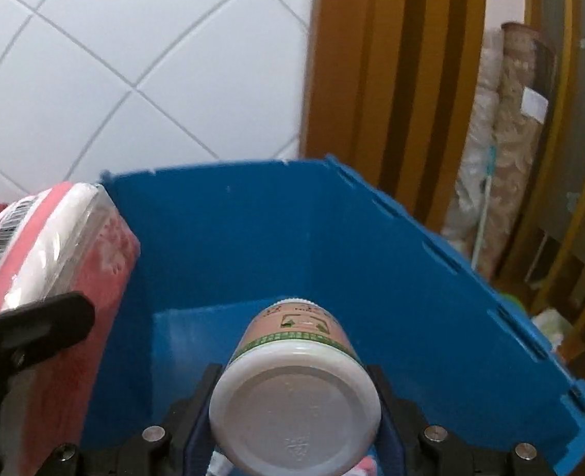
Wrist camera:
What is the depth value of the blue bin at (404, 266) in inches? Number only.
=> 13.0
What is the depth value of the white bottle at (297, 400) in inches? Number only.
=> 3.2
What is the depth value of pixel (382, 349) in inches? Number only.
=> 14.4
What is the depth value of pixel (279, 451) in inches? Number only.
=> 3.2
